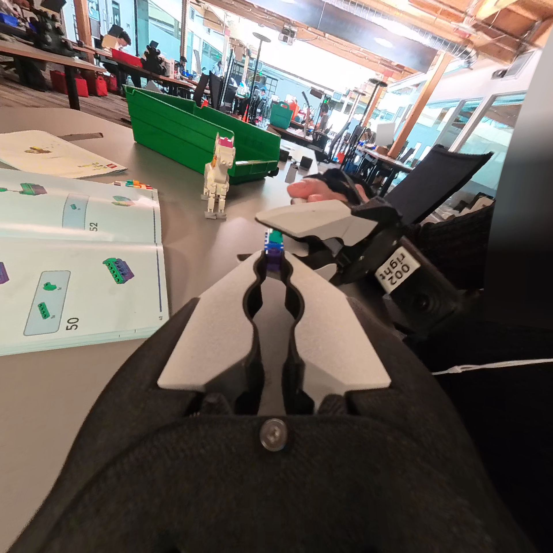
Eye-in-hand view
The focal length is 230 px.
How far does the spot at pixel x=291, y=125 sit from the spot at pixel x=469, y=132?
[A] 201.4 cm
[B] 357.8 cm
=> [B] 357.8 cm
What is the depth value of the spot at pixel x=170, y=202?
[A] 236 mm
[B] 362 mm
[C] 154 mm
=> [B] 362 mm
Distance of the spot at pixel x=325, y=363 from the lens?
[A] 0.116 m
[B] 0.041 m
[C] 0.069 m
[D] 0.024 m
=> [C] 0.069 m
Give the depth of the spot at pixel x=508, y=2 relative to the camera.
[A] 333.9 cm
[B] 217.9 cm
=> [A] 333.9 cm
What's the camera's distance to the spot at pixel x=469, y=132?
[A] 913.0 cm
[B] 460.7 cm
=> [B] 460.7 cm
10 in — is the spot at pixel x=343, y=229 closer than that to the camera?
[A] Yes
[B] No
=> [A] Yes
